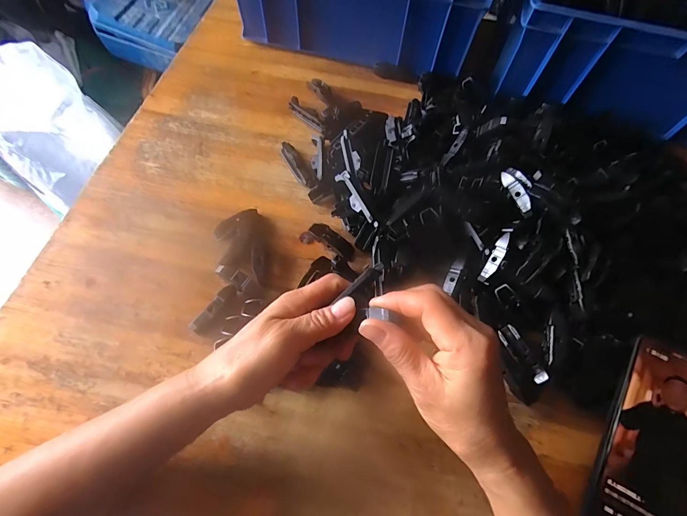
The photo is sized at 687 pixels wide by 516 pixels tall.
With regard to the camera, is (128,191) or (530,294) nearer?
(530,294)

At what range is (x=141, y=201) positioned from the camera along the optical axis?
1.230 feet

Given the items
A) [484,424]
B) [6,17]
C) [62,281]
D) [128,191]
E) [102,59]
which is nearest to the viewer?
[484,424]

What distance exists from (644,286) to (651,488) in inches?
6.80

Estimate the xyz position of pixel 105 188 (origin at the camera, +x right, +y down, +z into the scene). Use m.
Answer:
(-0.268, -0.079, 0.384)

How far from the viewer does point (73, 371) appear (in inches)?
11.72

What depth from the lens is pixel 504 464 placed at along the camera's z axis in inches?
7.76

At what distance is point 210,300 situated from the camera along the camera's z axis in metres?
0.318

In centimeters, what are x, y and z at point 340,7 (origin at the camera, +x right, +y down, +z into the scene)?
(-0.3, -32.2, 43.7)

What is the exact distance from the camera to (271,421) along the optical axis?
28.6 centimetres

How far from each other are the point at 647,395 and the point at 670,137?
1.192 ft

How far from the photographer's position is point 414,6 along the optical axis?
41.2cm

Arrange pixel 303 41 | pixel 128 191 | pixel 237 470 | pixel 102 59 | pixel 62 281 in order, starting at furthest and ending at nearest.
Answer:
pixel 102 59
pixel 303 41
pixel 128 191
pixel 62 281
pixel 237 470

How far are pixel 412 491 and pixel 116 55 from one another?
1343mm

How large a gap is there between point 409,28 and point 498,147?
0.211 meters

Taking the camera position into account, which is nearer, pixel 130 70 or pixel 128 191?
pixel 128 191

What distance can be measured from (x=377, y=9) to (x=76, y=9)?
44.90 inches

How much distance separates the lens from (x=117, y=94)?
1.108 meters

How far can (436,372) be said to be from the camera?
208mm

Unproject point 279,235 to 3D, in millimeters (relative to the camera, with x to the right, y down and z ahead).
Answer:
(-68, -24, 359)

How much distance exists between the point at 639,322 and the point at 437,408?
23.9 centimetres

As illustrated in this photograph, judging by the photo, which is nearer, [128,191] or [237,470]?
[237,470]

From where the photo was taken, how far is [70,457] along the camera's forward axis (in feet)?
0.689
